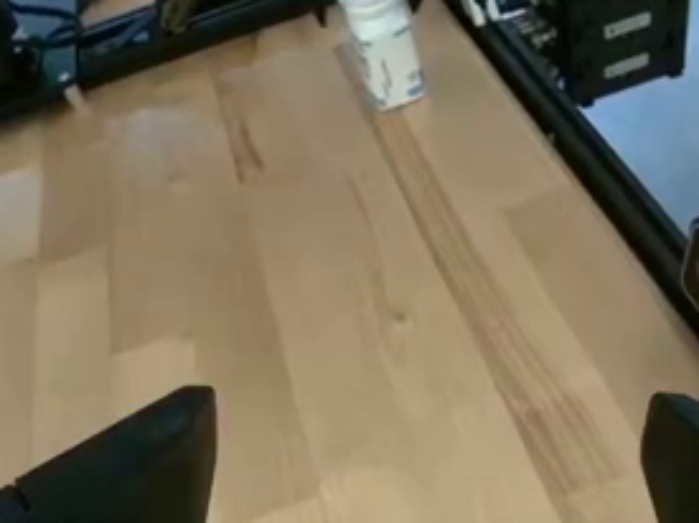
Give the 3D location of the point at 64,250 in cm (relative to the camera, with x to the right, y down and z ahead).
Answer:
(-18.8, -0.7, 54.6)

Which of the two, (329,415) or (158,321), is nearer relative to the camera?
(329,415)

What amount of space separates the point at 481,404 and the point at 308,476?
8.8 centimetres

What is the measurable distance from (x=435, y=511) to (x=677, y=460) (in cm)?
27.3

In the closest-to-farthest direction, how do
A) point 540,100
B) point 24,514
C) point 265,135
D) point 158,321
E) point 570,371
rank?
point 24,514 → point 570,371 → point 158,321 → point 540,100 → point 265,135

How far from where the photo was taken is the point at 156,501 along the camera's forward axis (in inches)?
3.25

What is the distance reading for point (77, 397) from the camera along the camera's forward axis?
1.480 feet

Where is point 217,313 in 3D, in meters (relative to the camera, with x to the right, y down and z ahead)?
(-0.075, 0.030, 0.470)

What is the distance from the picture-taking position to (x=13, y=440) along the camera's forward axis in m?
0.439

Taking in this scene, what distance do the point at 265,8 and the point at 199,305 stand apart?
0.313 m

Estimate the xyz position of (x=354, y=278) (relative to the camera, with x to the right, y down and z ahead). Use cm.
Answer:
(0.3, 1.0, 46.5)

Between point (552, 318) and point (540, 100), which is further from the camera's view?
point (540, 100)

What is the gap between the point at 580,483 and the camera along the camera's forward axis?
1.140ft

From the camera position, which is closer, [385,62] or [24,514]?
[24,514]

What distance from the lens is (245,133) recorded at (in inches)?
23.29

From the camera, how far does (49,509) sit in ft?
0.235

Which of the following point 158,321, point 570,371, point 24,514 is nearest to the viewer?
point 24,514

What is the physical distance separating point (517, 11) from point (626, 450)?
504 millimetres

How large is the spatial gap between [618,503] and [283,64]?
0.433 metres

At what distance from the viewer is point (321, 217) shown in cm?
50.9

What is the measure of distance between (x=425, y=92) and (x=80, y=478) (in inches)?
20.60

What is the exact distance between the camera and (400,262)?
0.465m

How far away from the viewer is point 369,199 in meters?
0.511
